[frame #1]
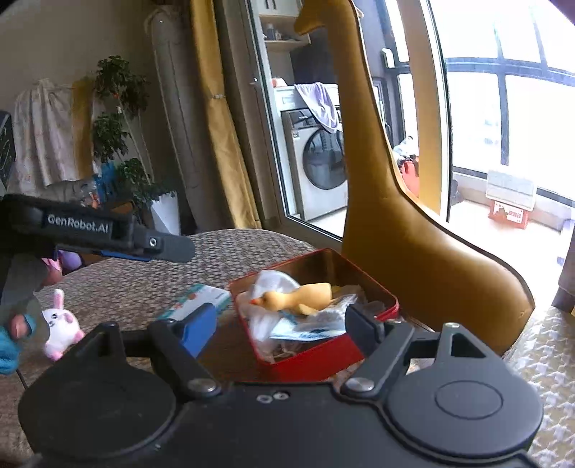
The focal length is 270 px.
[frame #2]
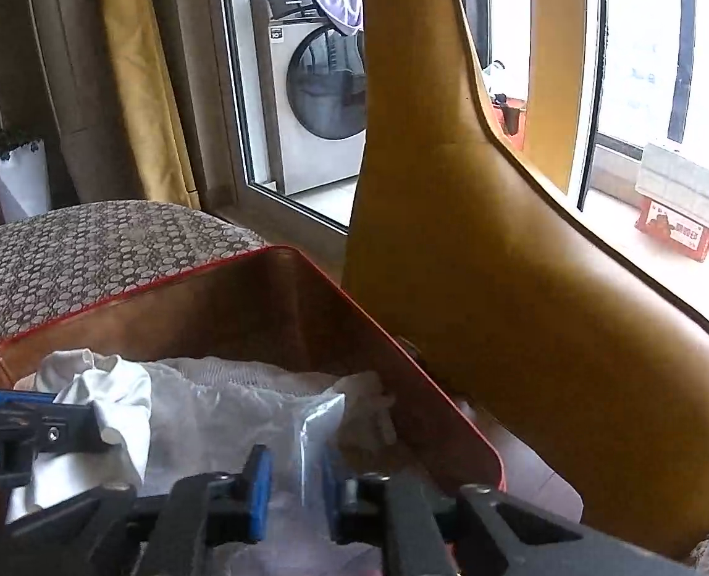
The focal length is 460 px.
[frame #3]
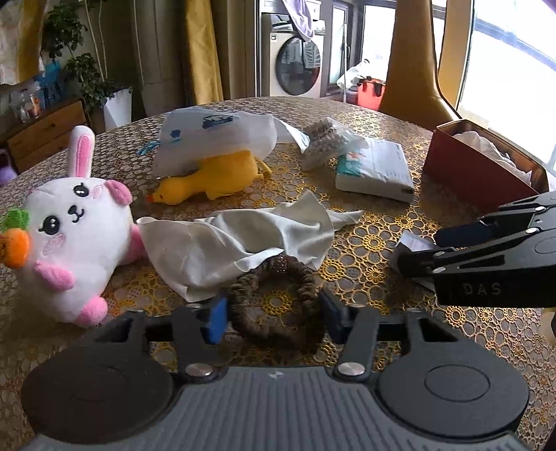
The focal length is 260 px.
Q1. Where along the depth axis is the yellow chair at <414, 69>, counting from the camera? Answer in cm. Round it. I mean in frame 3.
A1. About 57 centimetres

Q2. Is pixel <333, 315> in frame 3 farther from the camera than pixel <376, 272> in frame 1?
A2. No

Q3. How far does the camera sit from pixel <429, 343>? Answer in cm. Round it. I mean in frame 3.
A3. About 6 centimetres

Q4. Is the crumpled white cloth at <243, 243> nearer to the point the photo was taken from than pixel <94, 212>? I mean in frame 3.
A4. No

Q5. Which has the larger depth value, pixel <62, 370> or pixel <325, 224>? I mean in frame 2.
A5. Pixel <325, 224>

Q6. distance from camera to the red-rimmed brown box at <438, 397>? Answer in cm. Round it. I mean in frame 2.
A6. About 16 centimetres

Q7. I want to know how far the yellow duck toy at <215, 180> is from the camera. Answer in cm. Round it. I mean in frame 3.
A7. About 24 centimetres

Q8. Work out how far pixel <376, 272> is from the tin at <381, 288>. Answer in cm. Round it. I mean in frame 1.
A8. About 42 centimetres

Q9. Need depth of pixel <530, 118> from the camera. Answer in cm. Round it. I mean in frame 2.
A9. About 65 centimetres

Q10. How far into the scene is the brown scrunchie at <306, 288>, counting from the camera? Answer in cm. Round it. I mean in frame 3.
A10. About 15 centimetres

